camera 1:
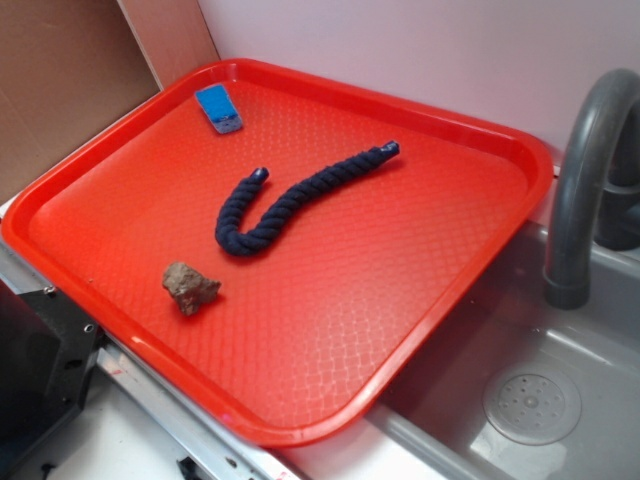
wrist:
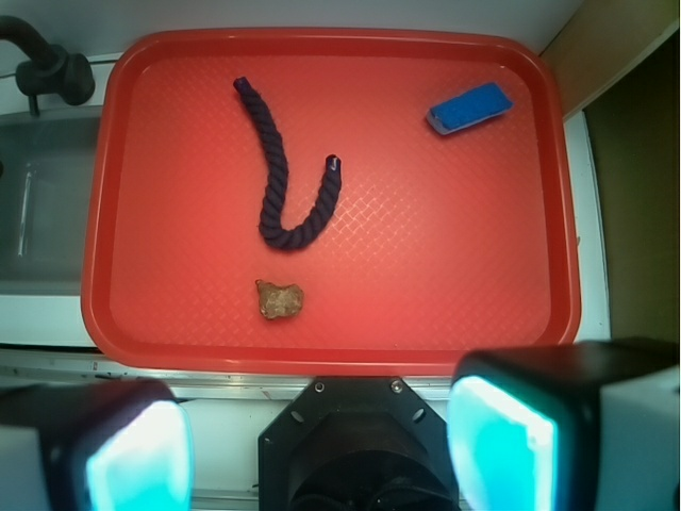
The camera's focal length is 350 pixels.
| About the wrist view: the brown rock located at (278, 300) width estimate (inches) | 1.3 |
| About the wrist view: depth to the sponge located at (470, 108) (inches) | 11.8 |
